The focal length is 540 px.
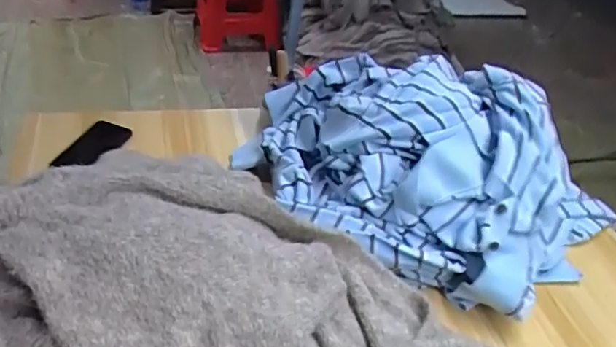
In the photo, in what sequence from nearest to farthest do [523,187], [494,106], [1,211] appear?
[1,211], [523,187], [494,106]

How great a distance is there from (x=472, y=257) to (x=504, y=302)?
0.229ft

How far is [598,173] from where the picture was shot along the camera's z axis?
230.4cm

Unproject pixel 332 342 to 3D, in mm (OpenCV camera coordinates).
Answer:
(25, 180, 578)

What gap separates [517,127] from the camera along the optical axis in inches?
31.88

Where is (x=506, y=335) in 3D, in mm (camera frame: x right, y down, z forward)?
(278, 230, 796)

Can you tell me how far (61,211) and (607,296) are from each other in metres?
0.777

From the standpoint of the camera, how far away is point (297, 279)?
574 mm

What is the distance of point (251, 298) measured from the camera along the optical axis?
51.3 centimetres

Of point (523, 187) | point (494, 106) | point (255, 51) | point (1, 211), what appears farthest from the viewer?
point (255, 51)

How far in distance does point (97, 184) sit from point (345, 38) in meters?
2.108

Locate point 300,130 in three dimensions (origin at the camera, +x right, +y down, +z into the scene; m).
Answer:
(-0.014, -0.074, 0.943)

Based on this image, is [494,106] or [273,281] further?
[494,106]

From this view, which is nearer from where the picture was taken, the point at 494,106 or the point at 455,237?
the point at 455,237

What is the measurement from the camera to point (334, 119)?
882 millimetres

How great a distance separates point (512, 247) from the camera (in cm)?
78.4

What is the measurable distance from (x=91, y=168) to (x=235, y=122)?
1.564 ft

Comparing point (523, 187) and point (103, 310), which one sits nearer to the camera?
point (103, 310)

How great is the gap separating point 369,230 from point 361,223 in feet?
0.050

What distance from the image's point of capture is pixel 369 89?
0.881 meters

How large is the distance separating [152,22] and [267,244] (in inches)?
89.71

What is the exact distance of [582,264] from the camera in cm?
88.6

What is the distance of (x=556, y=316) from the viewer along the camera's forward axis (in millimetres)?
816
